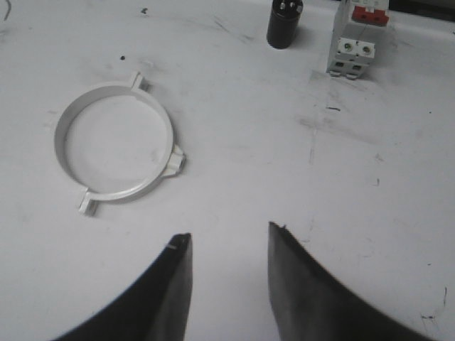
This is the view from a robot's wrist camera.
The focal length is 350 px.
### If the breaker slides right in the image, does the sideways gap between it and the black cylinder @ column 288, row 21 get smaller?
no

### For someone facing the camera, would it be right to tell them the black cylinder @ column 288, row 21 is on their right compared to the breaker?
yes

